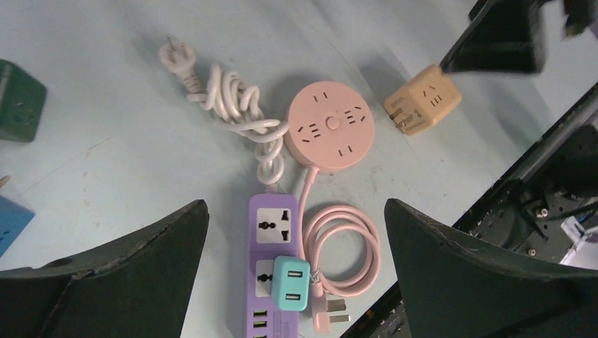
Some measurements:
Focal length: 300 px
[request] If the picture were rotated 270 degrees clockwise, would the purple power strip appear below or above the tan cube at (422,109)?
[reply] below
[request] Should I tell a person facing the camera to turn to their right from the tan cube at (422,109) to find the teal USB charger?
[reply] yes
[request] Suppose the image is a map with north at the bottom. Is the pink socket north of the purple power strip?
[reply] no
[request] Suppose the image is mirrored top-to-bottom; is the tan cube at (422,109) then positioned higher in it than the teal USB charger?
[reply] no
[request] If the aim is to nudge the purple power strip so it ends up nearer the green cube at (18,98), should the gripper contact the purple power strip on its right or left side from the camera's perspective?
[reply] right
